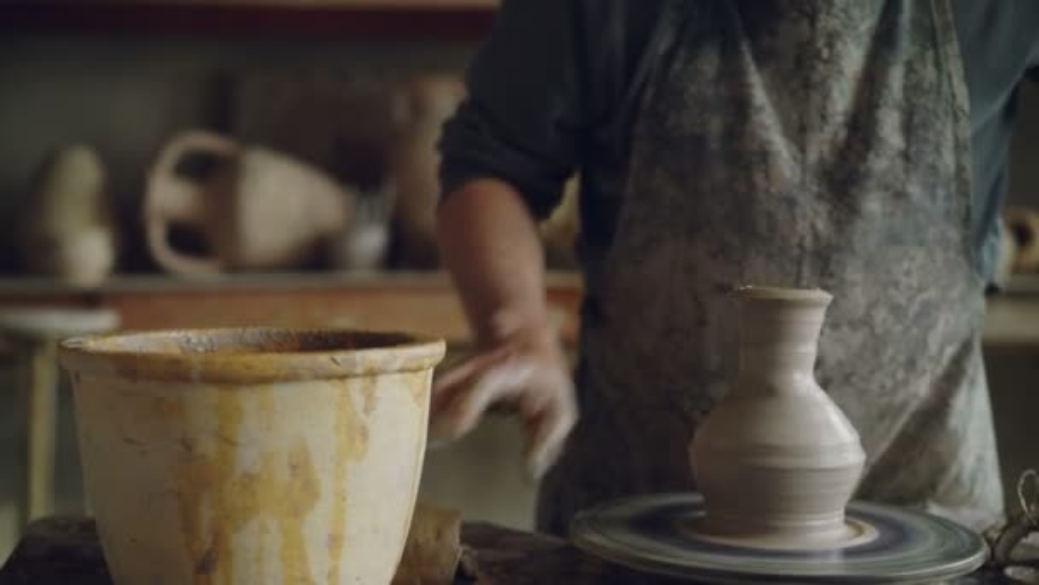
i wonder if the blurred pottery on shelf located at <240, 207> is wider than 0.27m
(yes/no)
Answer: No
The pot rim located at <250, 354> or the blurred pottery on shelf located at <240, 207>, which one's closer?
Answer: The pot rim
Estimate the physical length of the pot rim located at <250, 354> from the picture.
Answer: ~0.24m
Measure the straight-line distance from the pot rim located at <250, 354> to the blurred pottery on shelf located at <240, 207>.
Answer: ~2.13m
